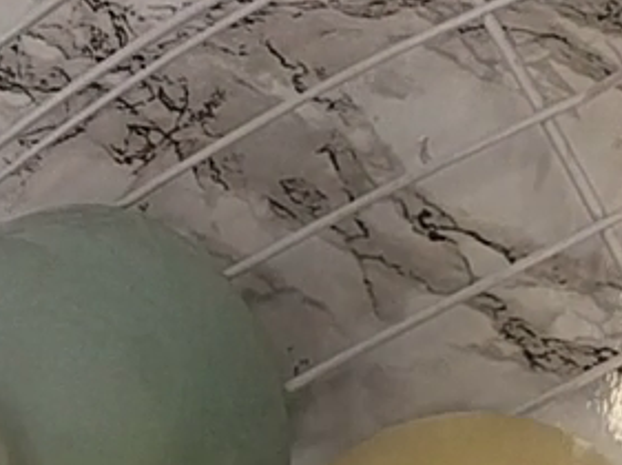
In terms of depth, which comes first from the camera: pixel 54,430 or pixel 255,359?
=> The nearer to the camera, of pixel 54,430 and pixel 255,359, is pixel 54,430.
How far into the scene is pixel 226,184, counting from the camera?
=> From the viewpoint of this photo, pixel 226,184 is 8.4 in away.
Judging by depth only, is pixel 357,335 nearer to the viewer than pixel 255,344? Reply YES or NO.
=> NO.
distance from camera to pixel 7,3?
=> Pixel 7,3 sits 9.7 in from the camera.
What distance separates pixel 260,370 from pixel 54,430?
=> A string stretched from pixel 260,370 to pixel 54,430 would measure 2.0 in.
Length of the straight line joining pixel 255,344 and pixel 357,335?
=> Straight-line distance, pixel 255,344 to pixel 357,335: 1.5 in.
